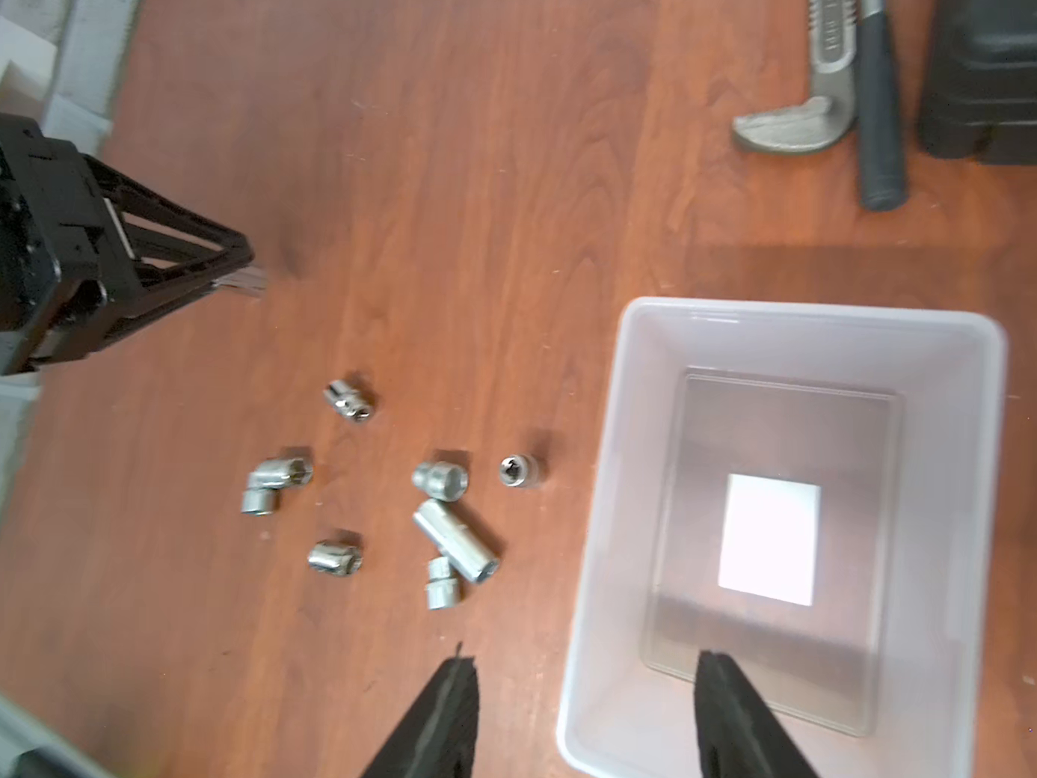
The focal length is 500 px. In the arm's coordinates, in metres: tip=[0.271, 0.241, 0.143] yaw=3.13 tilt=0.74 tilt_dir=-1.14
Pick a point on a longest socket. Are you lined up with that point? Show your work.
Longest socket: at (476, 563)
Spot straight below the gripper: (706, 587)
Gap right in the image ≈ -0.111 m
Gap up in the image ≈ 0.005 m
Image right, in the arm's axes = (cos(yaw), sin(yaw)) = (cos(3.13), sin(3.13)) = (-1.000, 0.012)
Image up, in the arm's axes = (-sin(yaw), cos(yaw)) = (-0.012, -1.000)
Move = gap right * image right + gap up * image up = -0.111 * (-1.000, 0.012) + 0.005 * (-0.012, -1.000) = (0.111, -0.006) m
Goal = tip + move = (0.271, 0.241) + (0.111, -0.006) = (0.382, 0.235) m
Distance to move = sqrt(0.111^2 + (-0.006)^2) = 0.111 m
Lined up (within 0.02 m)? 0.111 >= 0.02, so no
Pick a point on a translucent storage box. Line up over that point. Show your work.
Translucent storage box: at (790, 519)
Spot straight below the gripper: (706, 587)
Gap right in the image ≈ 0.036 m
Gap up in the image ≈ 0.027 m
Image right, in the arm's axes = (cos(yaw), sin(yaw)) = (cos(3.13), sin(3.13)) = (-1.000, 0.012)
Image up, in the arm's axes = (-sin(yaw), cos(yaw)) = (-0.012, -1.000)
Move = gap right * image right + gap up * image up = 0.036 * (-1.000, 0.012) + 0.027 * (-0.012, -1.000) = (-0.036, -0.027) m
Goal = tip + move = (0.271, 0.241) + (-0.036, -0.027) = (0.235, 0.214) m
Distance to move = sqrt((-0.036)^2 + (-0.027)^2) = 0.045 m
Lined up before the move (within 0.02 m)? 0.045 >= 0.02, so no
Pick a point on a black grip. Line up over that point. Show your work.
Black grip: at (880, 123)
Spot straight below the gripper: (706, 587)
Gap right in the image ≈ 0.081 m
Gap up in the image ≈ 0.183 m
Image right, in the arm's axes = (cos(yaw), sin(yaw)) = (cos(3.13), sin(3.13)) = (-1.000, 0.012)
Image up, in the arm's axes = (-sin(yaw), cos(yaw)) = (-0.012, -1.000)
Move = gap right * image right + gap up * image up = 0.081 * (-1.000, 0.012) + 0.183 * (-0.012, -1.000) = (-0.083, -0.182) m
Goal = tip + move = (0.271, 0.241) + (-0.083, -0.182) = (0.188, 0.059) m
Distance to move = sqrt((-0.083)^2 + (-0.182)^2) = 0.200 m
Lined up before the move (within 0.02 m)? 0.200 >= 0.02, so no
